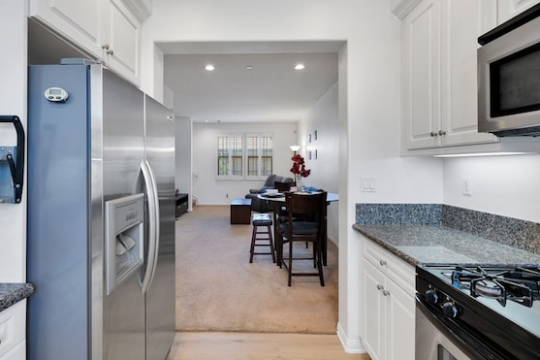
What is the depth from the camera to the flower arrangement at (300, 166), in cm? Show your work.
Opposite edges: (299, 153), (299, 177)
Real span across the line of sight ≈ 33.0 cm
Span in pixels = 177 - 153 = 24 px
Focal length ≈ 280 px
Depth = focal length · real span / span in pixels = 280 · 33.0 / 24 = 385.0 cm
